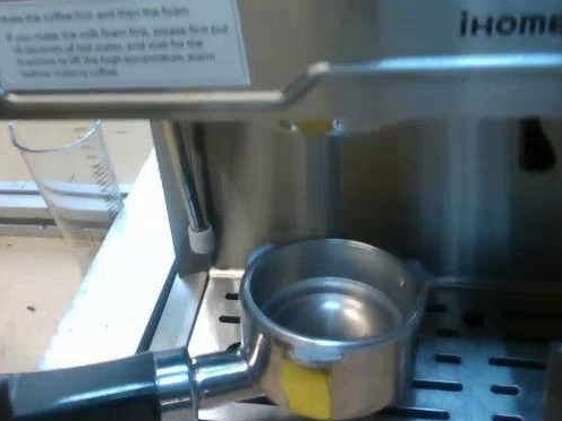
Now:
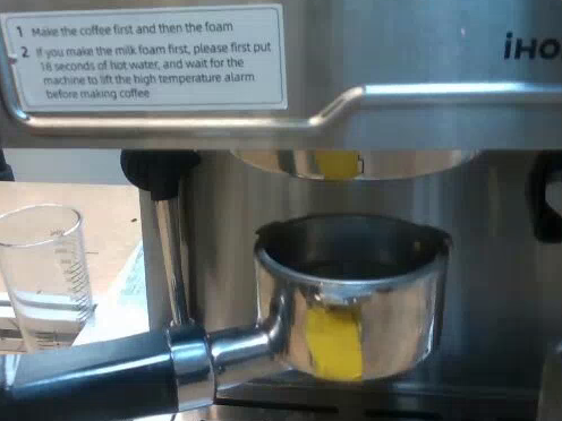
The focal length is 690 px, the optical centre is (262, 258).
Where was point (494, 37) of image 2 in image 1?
[449, 16]
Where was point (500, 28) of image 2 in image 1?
[455, 8]
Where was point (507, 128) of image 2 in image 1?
[467, 99]
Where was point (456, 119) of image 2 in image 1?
[416, 92]
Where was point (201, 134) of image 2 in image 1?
[171, 108]
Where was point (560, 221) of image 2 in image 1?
[547, 150]
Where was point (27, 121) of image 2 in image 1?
[8, 98]
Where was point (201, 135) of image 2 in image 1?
[172, 109]
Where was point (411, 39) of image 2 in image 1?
[366, 18]
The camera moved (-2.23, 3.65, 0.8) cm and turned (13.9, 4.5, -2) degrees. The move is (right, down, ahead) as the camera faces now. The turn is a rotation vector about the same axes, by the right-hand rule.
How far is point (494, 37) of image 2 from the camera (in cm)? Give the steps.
Match in image 1: (449, 16)
Lens distortion: small
Corrected for the turn = (449, 16) rotated by (-13.9, -4.5, 2) degrees = (389, 200)
Shift in y = 200 - 37 = 163 px
Pixels from centre = 200 - 258 = -58 px
Depth = (focal length × move down - pixels from centre × move ahead) / shift = (690 × 3.65 - (-58) × 0.8) / 163 = (2518.5 - (-46.4)) / 163 = 2564.9 / 163 = 15.7 cm
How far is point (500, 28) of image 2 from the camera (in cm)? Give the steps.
Match in image 1: (455, 8)
Lens distortion: small
Corrected for the turn = (455, 8) rotated by (-13.9, -4.5, 2) degrees = (394, 193)
Shift in y = 193 - 28 = 165 px
Pixels from centre = 193 - 258 = -65 px
Depth = (focal length × move down - pixels from centre × move ahead) / shift = (690 × 3.65 - (-65) × 0.8) / 165 = (2518.5 - (-52)) / 165 = 2570.5 / 165 = 15.6 cm
